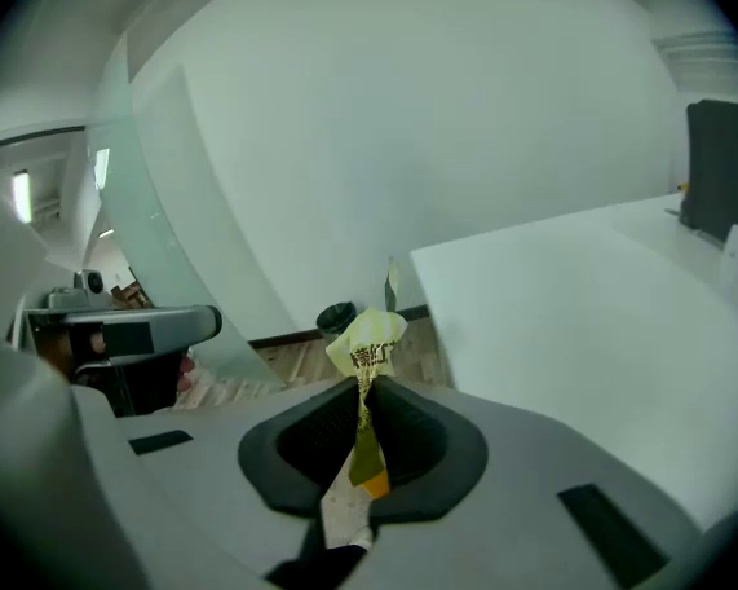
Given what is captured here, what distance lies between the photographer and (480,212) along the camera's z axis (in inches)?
36.04

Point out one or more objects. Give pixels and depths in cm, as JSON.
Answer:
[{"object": "pale yellow wrapper", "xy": [367, 339], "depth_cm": 11.5}, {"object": "steel trash can", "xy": [337, 317], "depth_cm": 123.0}]

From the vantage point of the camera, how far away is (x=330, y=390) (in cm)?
9.5

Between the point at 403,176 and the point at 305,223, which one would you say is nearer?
the point at 403,176

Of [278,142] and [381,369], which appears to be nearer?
[381,369]

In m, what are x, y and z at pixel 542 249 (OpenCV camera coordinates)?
(0.262, -0.065, 0.232)

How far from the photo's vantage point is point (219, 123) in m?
0.700

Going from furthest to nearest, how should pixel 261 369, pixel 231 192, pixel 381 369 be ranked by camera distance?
1. pixel 261 369
2. pixel 231 192
3. pixel 381 369

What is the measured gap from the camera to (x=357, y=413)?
0.102 m

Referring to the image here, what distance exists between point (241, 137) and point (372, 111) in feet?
2.384

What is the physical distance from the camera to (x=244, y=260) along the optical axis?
1161 millimetres

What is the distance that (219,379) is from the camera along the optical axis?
1.355 meters

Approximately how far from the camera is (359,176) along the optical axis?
2.848 feet

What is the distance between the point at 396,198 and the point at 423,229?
0.731 feet

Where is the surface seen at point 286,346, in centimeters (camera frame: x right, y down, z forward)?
(-66.9, 42.1, 150.3)

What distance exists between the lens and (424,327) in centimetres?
124.2

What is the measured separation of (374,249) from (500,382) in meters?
1.001

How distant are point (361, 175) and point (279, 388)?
4.447ft
